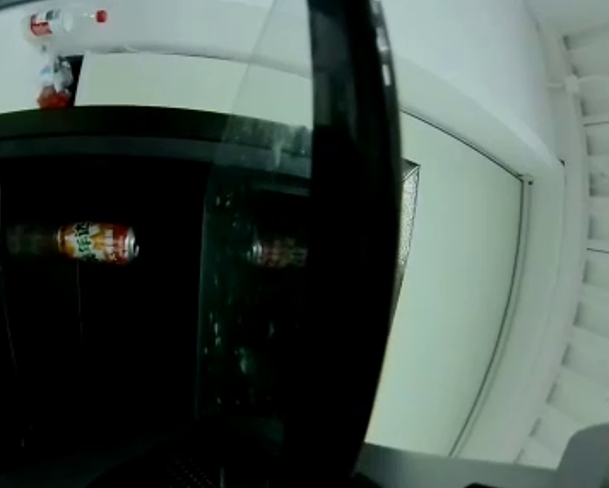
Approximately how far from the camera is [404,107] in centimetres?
90.1

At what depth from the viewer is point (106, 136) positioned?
0.13 metres

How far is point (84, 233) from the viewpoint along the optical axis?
26.5 cm

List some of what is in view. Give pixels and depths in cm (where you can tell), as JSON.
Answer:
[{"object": "small can", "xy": [98, 244], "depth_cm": 27.1}, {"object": "shelf", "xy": [50, 319]}]

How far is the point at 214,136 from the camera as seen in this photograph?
0.510ft
